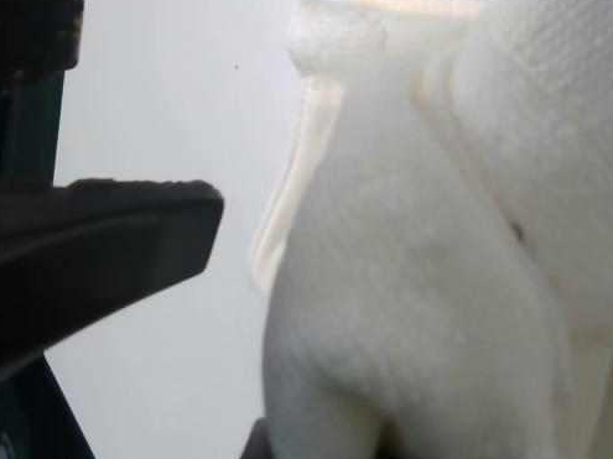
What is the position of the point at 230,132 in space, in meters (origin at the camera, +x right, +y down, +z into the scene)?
(-0.030, -0.039, 0.304)

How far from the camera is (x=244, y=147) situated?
0.297 meters

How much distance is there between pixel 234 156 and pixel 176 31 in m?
0.075

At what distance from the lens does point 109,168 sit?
0.417m

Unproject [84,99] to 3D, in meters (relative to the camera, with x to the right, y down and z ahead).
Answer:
(-0.129, -0.076, 0.443)

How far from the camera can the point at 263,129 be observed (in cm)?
28.4

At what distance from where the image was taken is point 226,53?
305 mm

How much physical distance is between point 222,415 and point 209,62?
0.149 metres

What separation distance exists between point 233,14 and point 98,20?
15.0cm

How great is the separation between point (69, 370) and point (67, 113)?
6.56 inches

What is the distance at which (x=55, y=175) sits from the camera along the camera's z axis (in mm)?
499

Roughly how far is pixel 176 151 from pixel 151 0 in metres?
0.074

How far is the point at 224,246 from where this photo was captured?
31.3 cm

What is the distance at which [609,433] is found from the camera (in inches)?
6.51

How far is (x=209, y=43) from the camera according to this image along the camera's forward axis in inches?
12.42

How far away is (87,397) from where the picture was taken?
0.467 metres

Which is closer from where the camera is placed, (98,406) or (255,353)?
(255,353)

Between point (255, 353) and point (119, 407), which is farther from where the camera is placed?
point (119, 407)

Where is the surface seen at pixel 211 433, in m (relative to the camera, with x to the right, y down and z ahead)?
(-0.042, 0.090, 0.330)

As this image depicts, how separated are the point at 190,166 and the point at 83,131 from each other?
14.1 cm
